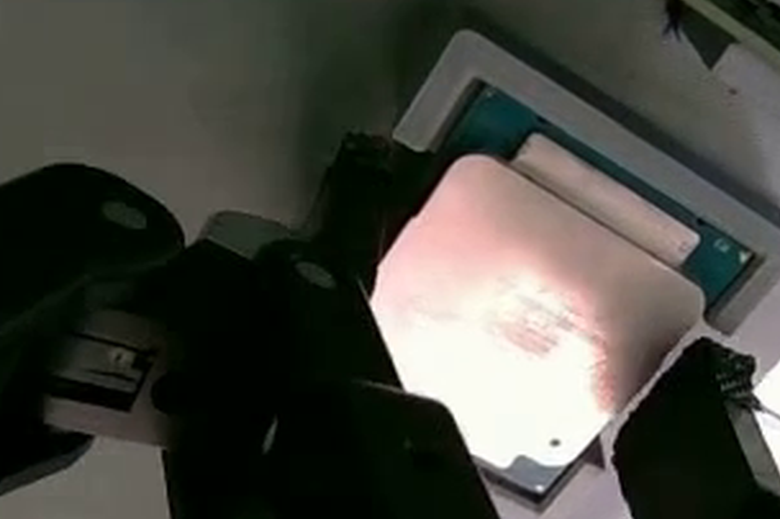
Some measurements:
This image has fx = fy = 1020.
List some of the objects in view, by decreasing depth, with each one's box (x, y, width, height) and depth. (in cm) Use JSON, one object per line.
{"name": "silver metal square plate", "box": [375, 154, 328, 342], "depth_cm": 14.5}
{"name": "teal circuit board", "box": [441, 85, 313, 228], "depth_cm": 13.5}

